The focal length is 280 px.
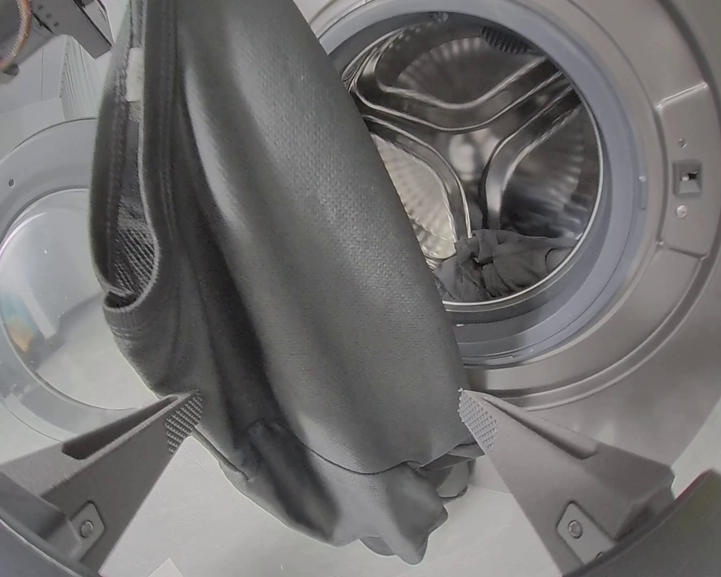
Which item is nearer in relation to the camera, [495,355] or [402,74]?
[495,355]

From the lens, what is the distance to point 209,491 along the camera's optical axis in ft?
1.585

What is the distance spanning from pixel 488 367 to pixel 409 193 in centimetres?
36.0

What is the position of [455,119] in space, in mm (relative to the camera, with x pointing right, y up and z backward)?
(160, 263, -382)

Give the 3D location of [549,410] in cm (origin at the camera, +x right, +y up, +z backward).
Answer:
(19.1, -12.5, -24.2)

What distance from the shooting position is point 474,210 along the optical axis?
1.481 ft

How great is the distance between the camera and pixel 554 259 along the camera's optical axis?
27.3 centimetres

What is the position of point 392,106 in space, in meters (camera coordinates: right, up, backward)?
(0.066, 0.321, -0.429)

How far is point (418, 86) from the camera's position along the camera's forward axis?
1.286 ft

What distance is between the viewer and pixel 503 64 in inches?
12.39

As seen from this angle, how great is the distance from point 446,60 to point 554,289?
0.383 metres

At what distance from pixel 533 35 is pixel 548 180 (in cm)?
33.5

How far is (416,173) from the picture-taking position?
479mm

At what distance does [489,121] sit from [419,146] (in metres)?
0.127

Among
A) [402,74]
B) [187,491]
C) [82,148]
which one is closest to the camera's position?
[82,148]

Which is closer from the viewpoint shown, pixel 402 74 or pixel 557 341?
pixel 557 341

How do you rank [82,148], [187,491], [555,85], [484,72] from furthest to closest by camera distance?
[187,491] → [484,72] → [555,85] → [82,148]

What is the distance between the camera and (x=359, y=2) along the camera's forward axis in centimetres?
13.6

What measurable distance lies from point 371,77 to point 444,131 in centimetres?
17.2

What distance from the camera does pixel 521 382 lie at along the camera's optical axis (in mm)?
250

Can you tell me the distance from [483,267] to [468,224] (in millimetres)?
159

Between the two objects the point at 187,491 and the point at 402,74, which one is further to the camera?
the point at 187,491

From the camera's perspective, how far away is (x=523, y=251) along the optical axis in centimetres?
30.4
